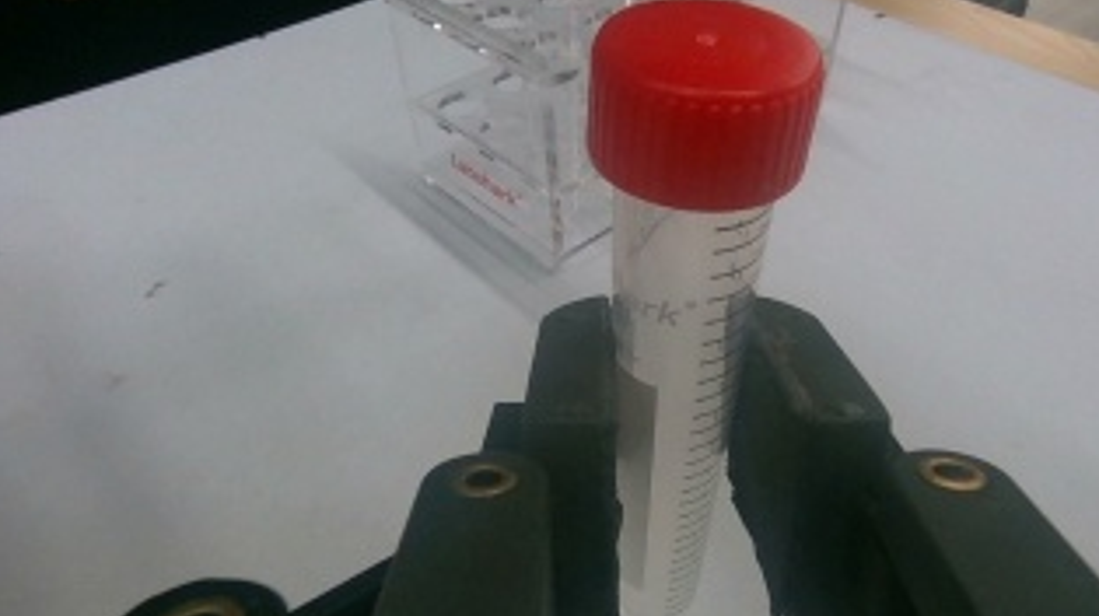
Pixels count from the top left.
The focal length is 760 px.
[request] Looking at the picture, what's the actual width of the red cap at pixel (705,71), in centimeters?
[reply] 2.0 centimeters
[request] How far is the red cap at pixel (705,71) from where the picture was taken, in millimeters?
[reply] 63 millimeters
